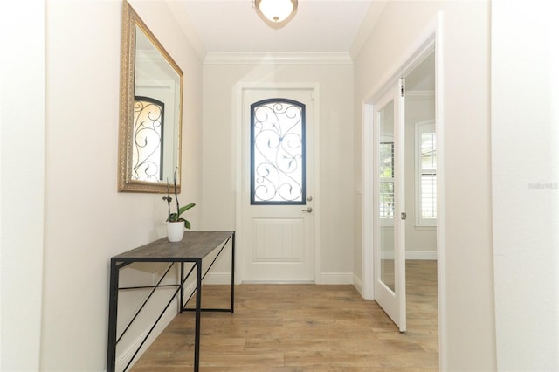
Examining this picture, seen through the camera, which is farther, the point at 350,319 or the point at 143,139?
the point at 350,319

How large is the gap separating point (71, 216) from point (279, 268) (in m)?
2.44

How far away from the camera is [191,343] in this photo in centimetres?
199

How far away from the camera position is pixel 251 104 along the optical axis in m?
3.33

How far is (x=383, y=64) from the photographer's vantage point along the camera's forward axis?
2369 millimetres

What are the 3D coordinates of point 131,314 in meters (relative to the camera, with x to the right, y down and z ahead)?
(-0.93, 0.81, 1.73)

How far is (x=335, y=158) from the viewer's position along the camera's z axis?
10.8ft

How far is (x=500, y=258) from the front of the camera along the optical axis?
3.59 ft

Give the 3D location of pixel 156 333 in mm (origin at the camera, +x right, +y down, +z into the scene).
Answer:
(-919, 1103, 2074)

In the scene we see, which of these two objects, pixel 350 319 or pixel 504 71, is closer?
pixel 504 71

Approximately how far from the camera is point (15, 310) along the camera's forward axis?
3.16 ft

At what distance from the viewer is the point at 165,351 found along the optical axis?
1890 millimetres

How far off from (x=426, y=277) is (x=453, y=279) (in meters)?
2.45

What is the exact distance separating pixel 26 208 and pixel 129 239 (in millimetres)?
744

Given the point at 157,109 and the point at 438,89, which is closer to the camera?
the point at 438,89

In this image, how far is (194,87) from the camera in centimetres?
301

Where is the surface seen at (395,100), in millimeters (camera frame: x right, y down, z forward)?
(959, -706, 2295)

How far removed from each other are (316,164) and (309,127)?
0.45 meters

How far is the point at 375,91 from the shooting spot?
2.56 metres

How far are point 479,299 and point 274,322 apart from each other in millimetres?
1552

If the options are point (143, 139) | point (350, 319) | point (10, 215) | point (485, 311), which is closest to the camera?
point (10, 215)

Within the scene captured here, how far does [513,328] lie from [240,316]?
1930 mm

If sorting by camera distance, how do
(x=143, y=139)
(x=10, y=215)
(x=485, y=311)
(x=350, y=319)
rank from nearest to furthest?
(x=10, y=215) → (x=485, y=311) → (x=143, y=139) → (x=350, y=319)
